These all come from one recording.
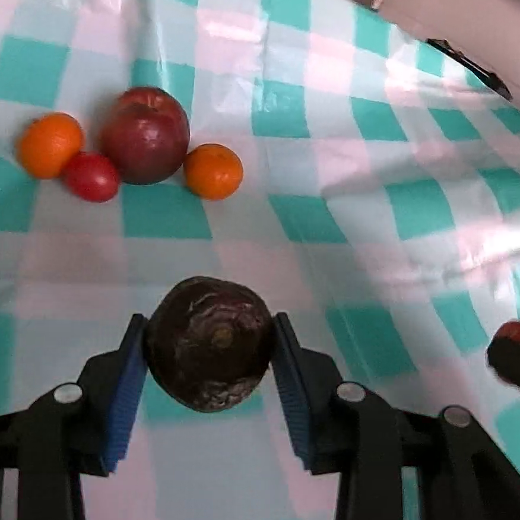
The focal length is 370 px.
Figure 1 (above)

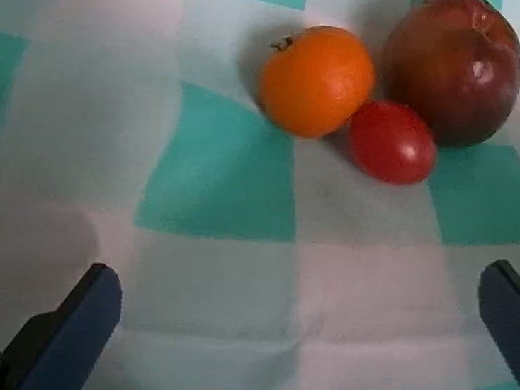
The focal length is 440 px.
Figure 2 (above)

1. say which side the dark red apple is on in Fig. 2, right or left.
Right.
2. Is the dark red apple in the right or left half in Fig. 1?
Left.
